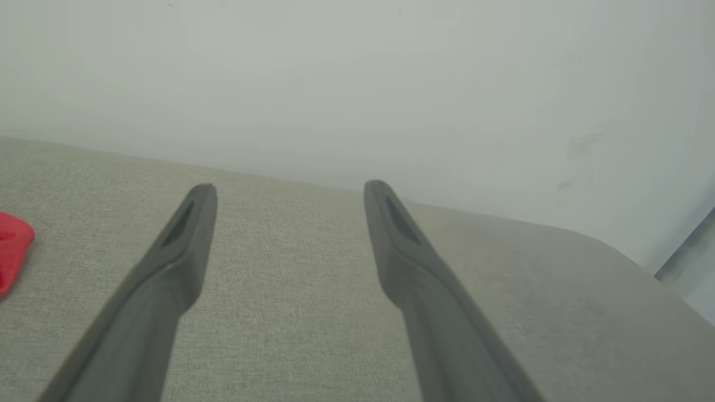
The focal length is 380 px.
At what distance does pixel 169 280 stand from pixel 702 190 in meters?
1.320

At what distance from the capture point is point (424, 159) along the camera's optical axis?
29.55 inches

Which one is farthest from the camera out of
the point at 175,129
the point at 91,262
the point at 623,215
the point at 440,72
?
the point at 623,215

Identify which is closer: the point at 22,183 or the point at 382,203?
the point at 382,203

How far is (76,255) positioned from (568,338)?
454mm

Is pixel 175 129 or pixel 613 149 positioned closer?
pixel 175 129

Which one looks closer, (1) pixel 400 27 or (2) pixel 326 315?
(2) pixel 326 315

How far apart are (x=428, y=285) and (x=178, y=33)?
582mm

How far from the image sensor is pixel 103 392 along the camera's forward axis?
54mm

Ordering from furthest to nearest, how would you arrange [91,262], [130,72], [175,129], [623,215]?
[623,215] > [175,129] > [130,72] > [91,262]

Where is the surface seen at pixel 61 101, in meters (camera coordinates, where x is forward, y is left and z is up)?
(0.514, 0.465, 0.155)

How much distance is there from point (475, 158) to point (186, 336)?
0.663 meters

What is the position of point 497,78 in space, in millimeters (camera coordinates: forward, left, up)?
(698, -251, 223)

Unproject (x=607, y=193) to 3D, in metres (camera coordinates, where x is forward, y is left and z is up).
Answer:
(0.940, -0.577, 0.020)

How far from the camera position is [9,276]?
0.220 meters

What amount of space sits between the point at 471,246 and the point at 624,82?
22.11 inches

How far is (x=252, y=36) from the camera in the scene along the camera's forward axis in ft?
1.773

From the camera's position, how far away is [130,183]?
37.1cm

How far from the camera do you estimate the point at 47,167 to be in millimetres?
346

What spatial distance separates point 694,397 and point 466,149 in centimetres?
47.9

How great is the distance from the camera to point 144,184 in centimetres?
37.7

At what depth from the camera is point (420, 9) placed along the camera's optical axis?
0.592 meters

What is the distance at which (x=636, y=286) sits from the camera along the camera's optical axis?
0.591 m
